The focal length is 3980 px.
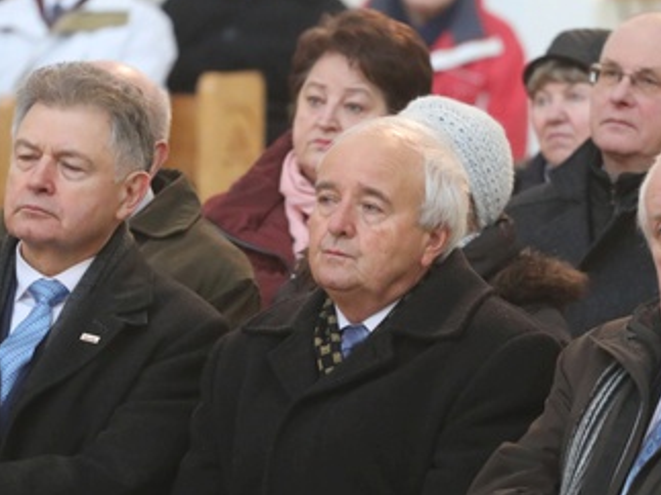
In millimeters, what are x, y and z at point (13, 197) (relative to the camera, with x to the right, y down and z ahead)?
(-523, -83, 6544)

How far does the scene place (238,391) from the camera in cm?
625

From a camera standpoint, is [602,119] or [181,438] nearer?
[181,438]

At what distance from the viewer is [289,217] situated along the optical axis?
26.1 feet

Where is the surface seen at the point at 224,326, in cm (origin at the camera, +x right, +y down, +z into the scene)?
(-18, 13, 664)

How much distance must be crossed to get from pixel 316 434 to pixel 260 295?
1.33m

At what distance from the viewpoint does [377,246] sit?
20.1ft

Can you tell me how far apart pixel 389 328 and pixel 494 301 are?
212mm

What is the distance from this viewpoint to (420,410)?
6032 millimetres

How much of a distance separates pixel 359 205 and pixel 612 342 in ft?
1.85

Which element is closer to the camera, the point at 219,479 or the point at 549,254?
the point at 219,479

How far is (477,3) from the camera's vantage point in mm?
11628

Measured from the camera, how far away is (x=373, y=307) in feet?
20.5

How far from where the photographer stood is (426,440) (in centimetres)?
602

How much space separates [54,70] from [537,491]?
1.43 metres

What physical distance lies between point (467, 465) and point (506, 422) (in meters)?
0.13

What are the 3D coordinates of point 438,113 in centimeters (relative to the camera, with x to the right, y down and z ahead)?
(19, -23, 684)

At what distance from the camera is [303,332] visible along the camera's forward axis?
6235mm

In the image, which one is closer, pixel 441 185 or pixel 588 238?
pixel 441 185

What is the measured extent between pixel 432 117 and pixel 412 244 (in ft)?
2.25

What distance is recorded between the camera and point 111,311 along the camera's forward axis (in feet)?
21.2
